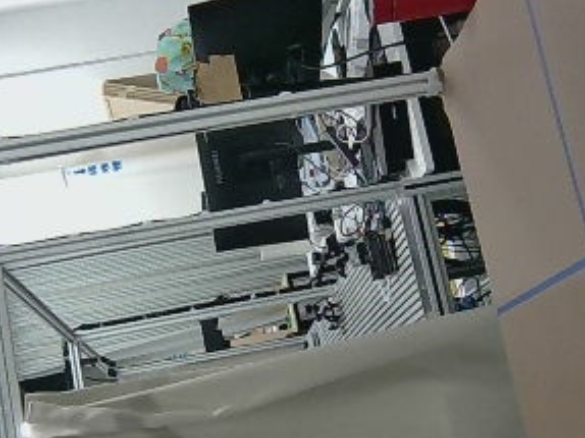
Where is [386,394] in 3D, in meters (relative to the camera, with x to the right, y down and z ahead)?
(0.198, 0.370, 1.970)

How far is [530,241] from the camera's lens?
126.1 cm

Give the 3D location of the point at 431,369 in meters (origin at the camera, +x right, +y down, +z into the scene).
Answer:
(0.294, 0.320, 1.981)

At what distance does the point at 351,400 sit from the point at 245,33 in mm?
914

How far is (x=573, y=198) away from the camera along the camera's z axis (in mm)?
1097

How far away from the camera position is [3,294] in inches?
82.74

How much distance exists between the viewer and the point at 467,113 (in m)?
1.434

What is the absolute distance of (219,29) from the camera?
2.248 m

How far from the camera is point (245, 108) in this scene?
1478mm

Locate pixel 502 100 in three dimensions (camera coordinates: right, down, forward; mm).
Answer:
(282, -158, 1282)

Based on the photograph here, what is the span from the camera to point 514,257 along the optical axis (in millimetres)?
1335

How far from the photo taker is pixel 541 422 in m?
1.331

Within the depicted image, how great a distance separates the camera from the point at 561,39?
1.068 m
